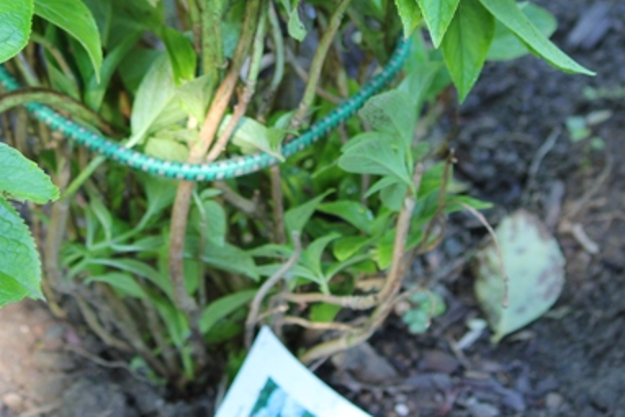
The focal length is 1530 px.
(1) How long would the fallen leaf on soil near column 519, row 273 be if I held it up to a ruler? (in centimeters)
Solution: My estimate is 10.5 centimeters.
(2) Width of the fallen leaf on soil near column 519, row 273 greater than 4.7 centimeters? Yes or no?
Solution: yes
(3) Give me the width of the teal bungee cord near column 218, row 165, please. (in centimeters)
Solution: I'd put it at 0.9 centimeters.
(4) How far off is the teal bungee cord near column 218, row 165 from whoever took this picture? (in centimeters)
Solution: 98.4 centimeters, roughly.
